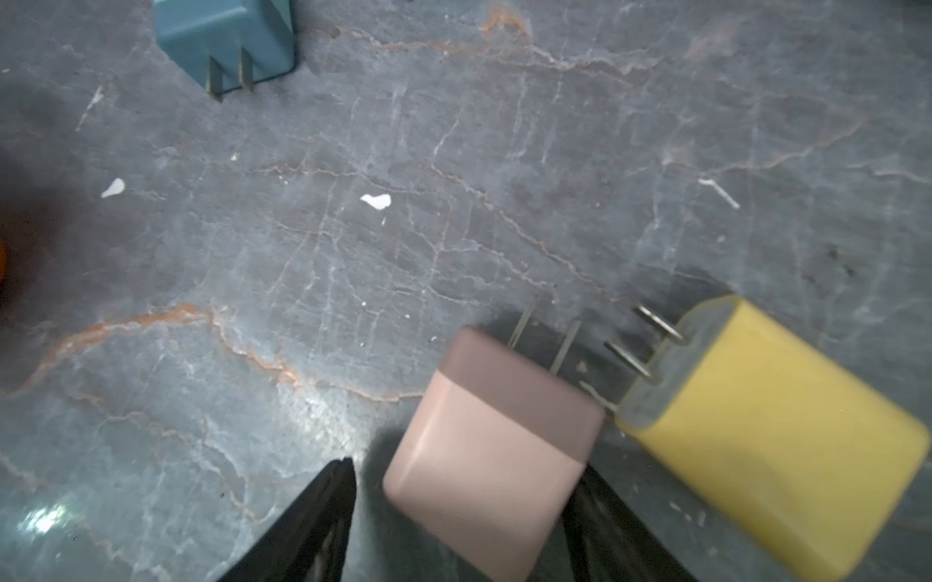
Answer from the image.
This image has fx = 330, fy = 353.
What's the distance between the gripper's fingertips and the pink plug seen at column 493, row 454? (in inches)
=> 1.0 inches
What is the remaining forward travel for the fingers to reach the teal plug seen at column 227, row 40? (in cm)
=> 8.1 centimetres
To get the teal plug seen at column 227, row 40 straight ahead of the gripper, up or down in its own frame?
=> up
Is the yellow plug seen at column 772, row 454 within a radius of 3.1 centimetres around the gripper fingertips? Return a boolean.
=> false
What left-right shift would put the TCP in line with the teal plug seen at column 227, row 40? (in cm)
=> left: 8.5 centimetres
